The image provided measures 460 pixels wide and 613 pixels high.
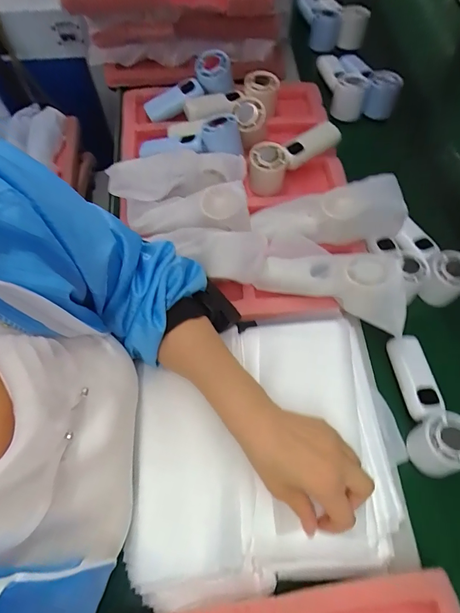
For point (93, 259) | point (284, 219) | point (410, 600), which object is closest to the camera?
point (93, 259)

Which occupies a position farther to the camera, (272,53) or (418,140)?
(418,140)

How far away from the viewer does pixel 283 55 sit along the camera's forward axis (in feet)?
2.191

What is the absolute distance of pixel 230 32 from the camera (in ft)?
1.945

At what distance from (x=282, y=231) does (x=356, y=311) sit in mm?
145

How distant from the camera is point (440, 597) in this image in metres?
0.341

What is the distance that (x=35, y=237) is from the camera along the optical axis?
247 mm

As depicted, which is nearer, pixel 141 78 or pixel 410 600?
pixel 410 600

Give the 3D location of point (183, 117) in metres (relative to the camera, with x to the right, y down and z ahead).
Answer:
(-0.074, -0.300, 0.580)

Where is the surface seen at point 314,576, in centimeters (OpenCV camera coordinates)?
(8.3, 26.6, 36.1)

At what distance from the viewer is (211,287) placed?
1.421 ft

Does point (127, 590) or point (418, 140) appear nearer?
point (127, 590)

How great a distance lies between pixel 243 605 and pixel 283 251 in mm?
383

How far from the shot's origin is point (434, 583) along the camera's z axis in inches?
13.62

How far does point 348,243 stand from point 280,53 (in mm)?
412

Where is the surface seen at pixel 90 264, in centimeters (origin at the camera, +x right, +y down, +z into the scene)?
(-11.4, -3.5, 29.8)

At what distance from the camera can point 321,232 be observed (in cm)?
48.1

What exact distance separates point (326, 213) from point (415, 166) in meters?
0.577

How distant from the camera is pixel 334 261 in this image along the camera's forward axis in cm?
44.7

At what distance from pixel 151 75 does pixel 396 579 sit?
2.577 ft

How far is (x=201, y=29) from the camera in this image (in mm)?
598

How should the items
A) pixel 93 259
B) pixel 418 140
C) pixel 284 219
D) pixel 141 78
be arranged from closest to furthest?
1. pixel 93 259
2. pixel 284 219
3. pixel 141 78
4. pixel 418 140

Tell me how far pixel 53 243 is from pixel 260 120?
1.315 feet
